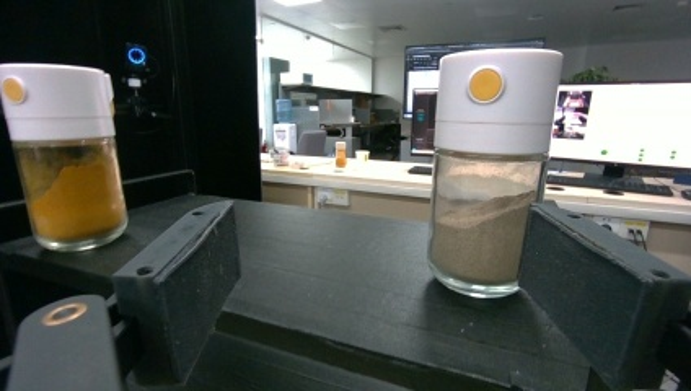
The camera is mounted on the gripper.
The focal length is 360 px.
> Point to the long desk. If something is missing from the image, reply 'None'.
(359, 175)
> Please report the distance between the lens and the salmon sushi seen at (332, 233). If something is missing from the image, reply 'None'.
None
